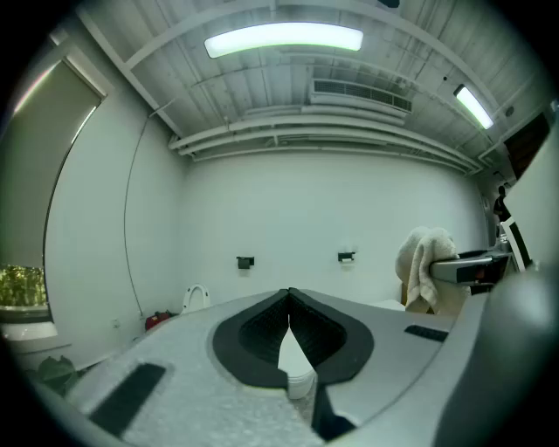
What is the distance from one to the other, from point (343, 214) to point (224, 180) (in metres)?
1.611

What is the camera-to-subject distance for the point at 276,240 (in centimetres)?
148.6

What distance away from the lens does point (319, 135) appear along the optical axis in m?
1.524

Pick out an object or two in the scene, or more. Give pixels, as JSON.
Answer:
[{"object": "cloth", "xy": [424, 266]}]

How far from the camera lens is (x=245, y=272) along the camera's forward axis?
4.730 ft

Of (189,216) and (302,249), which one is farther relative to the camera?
(189,216)

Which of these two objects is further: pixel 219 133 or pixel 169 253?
pixel 169 253

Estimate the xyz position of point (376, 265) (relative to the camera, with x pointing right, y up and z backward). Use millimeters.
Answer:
(1109, -497, -1337)

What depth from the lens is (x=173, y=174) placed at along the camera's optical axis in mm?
1514

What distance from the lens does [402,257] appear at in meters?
0.164

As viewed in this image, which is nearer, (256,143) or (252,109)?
(252,109)

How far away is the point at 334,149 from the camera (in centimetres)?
157.5

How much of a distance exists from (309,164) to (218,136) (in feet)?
4.152

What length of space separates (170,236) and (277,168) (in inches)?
67.74

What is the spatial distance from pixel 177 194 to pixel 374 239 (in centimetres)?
273.7

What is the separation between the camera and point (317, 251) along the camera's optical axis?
143.0cm

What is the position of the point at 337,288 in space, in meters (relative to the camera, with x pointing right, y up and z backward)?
(0.609, -0.725, -1.335)

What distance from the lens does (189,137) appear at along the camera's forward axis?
1.279m
